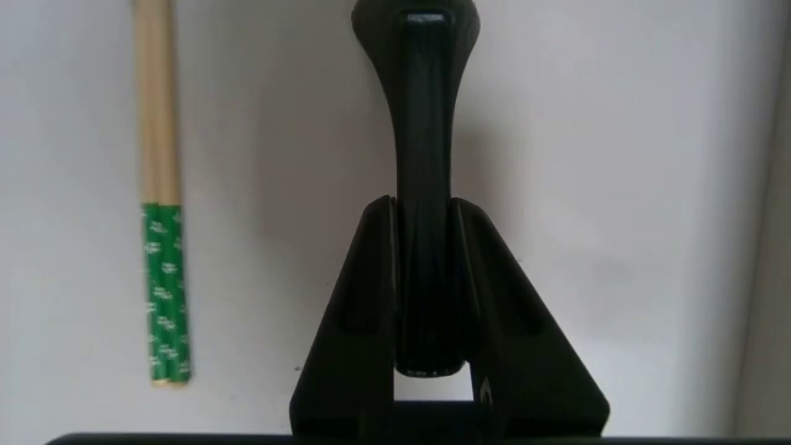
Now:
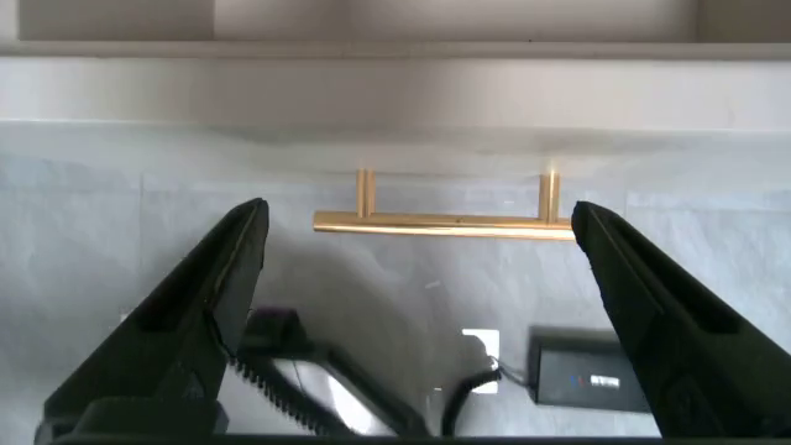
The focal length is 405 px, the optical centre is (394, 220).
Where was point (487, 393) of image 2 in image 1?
out of view
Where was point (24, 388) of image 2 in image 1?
out of view
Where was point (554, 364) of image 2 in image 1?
out of view
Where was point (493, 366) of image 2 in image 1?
out of view
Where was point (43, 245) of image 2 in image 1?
out of view
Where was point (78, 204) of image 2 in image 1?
out of view
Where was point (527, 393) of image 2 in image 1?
out of view
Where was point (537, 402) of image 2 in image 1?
out of view
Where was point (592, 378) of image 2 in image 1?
out of view
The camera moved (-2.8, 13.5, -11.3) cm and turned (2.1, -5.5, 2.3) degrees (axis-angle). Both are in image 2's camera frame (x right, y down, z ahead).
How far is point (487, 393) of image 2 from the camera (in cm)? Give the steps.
Match in image 1: out of view, so can't triangulate
Depth by eye ~ 64.9 cm
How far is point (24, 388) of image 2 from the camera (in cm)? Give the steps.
Match in image 1: out of view, so can't triangulate
Depth by eye ~ 73.3 cm
